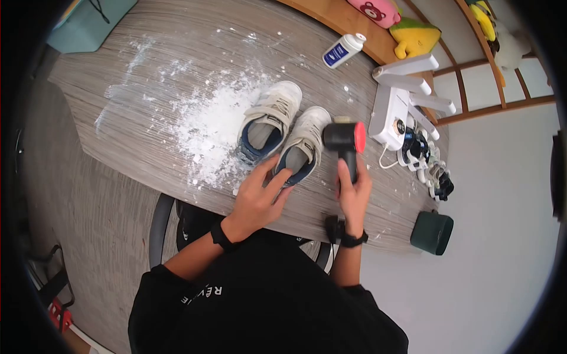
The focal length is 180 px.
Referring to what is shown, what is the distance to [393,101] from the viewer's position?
1.307ft

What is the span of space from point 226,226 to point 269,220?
80mm

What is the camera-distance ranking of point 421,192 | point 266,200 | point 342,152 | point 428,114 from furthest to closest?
point 421,192 → point 428,114 → point 342,152 → point 266,200

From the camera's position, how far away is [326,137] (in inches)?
12.96

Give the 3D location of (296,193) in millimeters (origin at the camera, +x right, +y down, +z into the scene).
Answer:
(14, 36, 389)

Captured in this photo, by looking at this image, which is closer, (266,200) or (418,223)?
(266,200)

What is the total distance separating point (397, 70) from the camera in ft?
1.193

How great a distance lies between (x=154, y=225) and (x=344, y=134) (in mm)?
523

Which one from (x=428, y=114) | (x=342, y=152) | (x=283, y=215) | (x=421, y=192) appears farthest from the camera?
(x=421, y=192)

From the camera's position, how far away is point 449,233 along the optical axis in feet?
1.654

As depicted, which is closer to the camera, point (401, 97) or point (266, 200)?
point (266, 200)

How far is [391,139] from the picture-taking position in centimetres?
41.2

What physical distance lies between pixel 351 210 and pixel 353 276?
18.9cm

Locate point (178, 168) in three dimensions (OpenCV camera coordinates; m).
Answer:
(-0.214, -0.015, 0.300)

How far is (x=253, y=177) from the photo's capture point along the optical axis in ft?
0.952

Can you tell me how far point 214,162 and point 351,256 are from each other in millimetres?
347

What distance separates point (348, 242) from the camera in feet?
1.163

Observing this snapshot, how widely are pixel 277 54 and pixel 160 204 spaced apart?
0.485 m

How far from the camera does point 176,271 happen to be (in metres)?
0.279

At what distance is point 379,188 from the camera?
485mm

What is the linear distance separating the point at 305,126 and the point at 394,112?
270mm

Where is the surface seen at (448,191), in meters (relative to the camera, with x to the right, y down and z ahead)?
(0.742, 0.068, 0.603)

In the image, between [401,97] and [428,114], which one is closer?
[401,97]
